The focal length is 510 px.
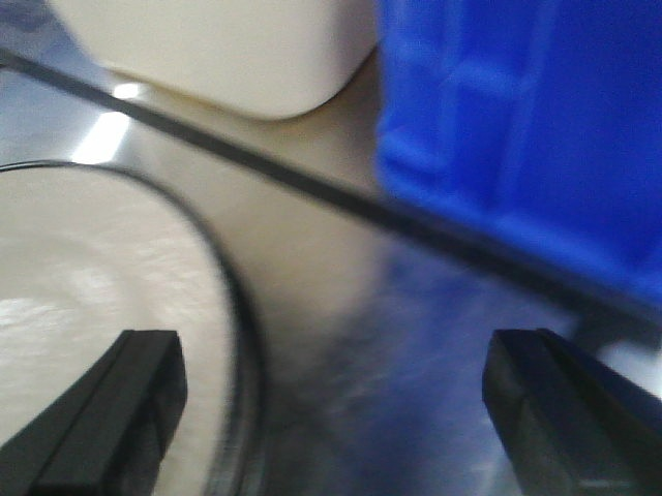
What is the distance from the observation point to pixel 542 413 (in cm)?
8.4

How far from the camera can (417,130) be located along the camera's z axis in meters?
0.242

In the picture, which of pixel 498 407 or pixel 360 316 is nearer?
pixel 498 407

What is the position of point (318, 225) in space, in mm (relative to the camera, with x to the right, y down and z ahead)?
(-6, -4, 282)

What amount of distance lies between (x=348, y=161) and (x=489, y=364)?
0.207 m

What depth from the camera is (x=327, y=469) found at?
0.213m

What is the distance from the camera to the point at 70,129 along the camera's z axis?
0.354m

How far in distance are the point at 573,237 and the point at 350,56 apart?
0.523 feet

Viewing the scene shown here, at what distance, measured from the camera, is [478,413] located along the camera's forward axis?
21.8 cm

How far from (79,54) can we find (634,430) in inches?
17.33

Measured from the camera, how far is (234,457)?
149mm

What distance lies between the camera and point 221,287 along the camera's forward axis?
6.97 inches

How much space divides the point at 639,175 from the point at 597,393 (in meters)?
0.136

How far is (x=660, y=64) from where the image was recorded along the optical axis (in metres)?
0.157

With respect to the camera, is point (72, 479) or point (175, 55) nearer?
point (72, 479)

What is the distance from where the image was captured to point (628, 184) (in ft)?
0.647

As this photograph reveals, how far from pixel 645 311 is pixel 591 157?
8.4cm

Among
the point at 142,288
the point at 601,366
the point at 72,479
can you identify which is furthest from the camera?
the point at 142,288

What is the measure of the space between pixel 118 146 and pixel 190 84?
2.46 inches

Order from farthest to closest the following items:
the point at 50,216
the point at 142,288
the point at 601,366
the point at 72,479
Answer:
the point at 50,216, the point at 142,288, the point at 601,366, the point at 72,479

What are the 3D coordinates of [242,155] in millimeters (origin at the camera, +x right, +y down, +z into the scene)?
(-54, -49, 319)

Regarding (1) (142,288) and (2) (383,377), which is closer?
(1) (142,288)

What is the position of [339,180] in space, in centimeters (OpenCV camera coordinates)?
(0.6, -3.1, 29.6)
